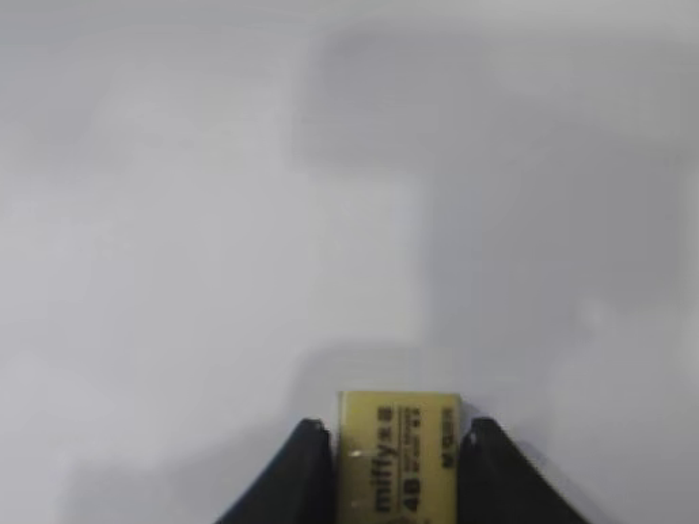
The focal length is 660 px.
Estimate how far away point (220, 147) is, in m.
0.133
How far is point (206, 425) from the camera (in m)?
0.124
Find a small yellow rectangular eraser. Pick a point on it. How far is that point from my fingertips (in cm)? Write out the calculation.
Where the fingertips would meet: pixel (390, 439), depth ~ 12.1 cm
Small yellow rectangular eraser: pixel (397, 482), depth ~ 10.8 cm
Forward = object depth - fingertip depth = 10.8 - 12.1 = -1.3 cm
Right of the fingertips ~ 0.1 cm
Down from the fingertips ~ 0.4 cm
Straight-line distance = sqrt(forward**2 + right**2 + down**2) = sqrt((-1.3)**2 + 0.1**2 + 0.4**2) = 1.4 cm
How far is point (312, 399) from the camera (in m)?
0.126
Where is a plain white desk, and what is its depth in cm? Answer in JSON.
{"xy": [163, 202], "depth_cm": 13.0}
